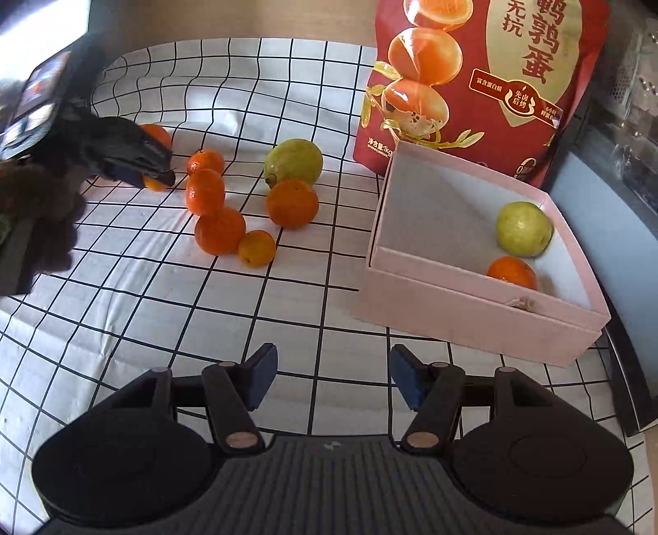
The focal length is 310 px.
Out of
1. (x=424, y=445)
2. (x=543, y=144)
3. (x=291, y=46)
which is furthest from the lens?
(x=291, y=46)

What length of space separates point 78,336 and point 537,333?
344mm

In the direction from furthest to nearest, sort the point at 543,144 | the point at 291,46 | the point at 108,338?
the point at 291,46, the point at 543,144, the point at 108,338

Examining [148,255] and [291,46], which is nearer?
[148,255]

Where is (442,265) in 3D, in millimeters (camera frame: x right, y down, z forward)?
(64, -7, 171)

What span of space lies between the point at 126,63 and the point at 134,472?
566 millimetres

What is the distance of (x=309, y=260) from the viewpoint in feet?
0.843

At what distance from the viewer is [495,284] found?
0.168 metres

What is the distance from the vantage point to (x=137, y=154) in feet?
0.595

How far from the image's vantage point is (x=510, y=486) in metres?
0.039

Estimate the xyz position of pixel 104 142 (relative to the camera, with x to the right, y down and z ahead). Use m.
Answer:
(-0.159, -0.094, 0.154)

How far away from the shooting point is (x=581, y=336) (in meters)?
0.174

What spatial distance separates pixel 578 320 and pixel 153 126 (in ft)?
1.588

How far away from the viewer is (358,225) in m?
0.301

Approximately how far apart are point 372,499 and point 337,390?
0.474 ft

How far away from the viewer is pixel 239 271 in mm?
239

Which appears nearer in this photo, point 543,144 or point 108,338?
point 108,338

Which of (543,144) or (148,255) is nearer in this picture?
(148,255)

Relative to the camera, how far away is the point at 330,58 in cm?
34.3

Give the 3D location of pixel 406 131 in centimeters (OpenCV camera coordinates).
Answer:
(8.7, -17.2, 32.4)

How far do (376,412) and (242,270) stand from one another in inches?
5.88

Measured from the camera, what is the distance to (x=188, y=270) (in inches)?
9.16

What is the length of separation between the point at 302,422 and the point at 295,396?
0.017 meters
